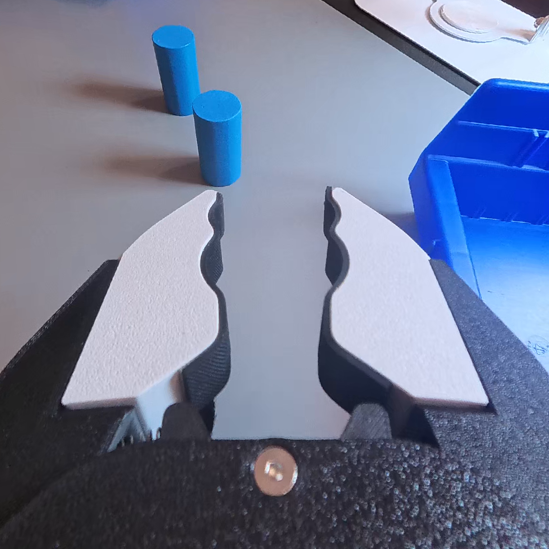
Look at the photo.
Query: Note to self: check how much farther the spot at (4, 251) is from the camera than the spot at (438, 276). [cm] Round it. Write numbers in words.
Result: fourteen centimetres
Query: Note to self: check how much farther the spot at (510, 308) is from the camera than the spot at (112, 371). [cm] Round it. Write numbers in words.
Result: sixteen centimetres
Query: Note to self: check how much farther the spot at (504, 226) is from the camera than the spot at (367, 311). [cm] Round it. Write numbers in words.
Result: eighteen centimetres
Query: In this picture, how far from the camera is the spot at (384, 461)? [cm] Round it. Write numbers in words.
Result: six centimetres
